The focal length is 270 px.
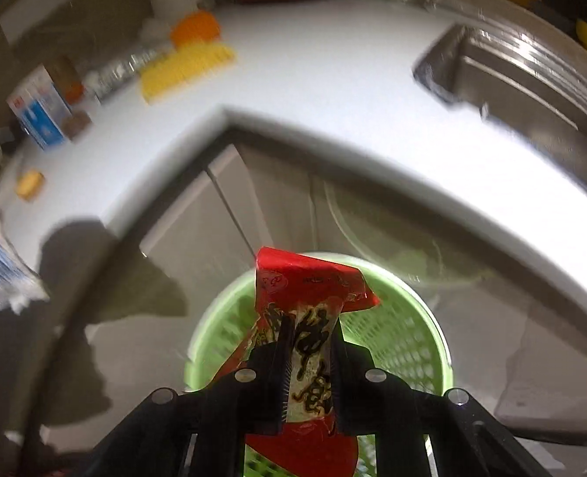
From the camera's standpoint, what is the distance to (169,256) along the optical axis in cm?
22.8

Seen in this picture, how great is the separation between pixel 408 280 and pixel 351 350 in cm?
19.9

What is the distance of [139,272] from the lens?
19.9 centimetres

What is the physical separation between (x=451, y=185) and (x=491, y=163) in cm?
4.7

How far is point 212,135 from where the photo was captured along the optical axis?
19.2 centimetres

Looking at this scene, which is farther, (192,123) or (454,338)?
(454,338)

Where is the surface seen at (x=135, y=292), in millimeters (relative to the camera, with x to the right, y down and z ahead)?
(-138, 44, 203)

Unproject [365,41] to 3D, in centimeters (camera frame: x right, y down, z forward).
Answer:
(7.8, -22.9, 24.3)

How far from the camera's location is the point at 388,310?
0.979 feet

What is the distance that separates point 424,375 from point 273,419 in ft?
0.873

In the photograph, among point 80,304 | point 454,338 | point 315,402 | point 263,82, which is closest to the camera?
point 315,402

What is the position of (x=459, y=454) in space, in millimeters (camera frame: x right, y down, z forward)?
(39, 51, 40)

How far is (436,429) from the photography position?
0.054m

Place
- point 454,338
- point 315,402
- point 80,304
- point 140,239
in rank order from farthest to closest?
point 454,338, point 140,239, point 80,304, point 315,402

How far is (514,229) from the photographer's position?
0.392ft

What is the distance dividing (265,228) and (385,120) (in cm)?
23.8

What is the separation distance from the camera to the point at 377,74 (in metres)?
0.200

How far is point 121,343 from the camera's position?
20.3 cm

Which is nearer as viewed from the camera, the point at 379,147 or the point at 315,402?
the point at 315,402

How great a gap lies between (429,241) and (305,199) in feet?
0.396

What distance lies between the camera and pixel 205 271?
0.288 meters

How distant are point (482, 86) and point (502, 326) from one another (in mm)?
469

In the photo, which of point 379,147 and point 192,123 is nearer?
point 379,147
